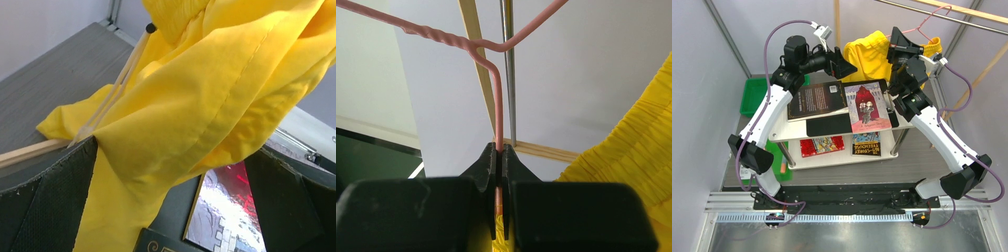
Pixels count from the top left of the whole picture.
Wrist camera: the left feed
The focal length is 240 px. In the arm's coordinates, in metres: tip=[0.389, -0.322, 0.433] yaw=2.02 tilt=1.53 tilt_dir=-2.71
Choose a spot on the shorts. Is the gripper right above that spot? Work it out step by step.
Shorts: pixel (226, 84)
Going straight down, the gripper lands at: (171, 140)
Gap right in the image ≈ -0.001 m
Gap up in the image ≈ -0.013 m (measured in the arm's xy plane; from this camera angle, the point appears above the landing spot)
Image right, in the arm's axes = (cos(yaw), sin(yaw)) = (cos(2.02), sin(2.02)) = (-0.434, 0.901)
Image up, in the arm's axes = (-sin(yaw), cos(yaw)) = (-0.901, -0.434)
Move = gap right × image right + gap up × image up = -0.001 × (-0.434, 0.901) + (-0.013) × (-0.901, -0.434) = (0.012, 0.005) m
New position = tip + move = (0.389, -0.322) + (0.012, 0.005) = (0.401, -0.317) m
Distance to move = √(0.012² + 0.005²) = 0.013 m
Lined up (within 0.02 m)? 0.013 < 0.02, so yes
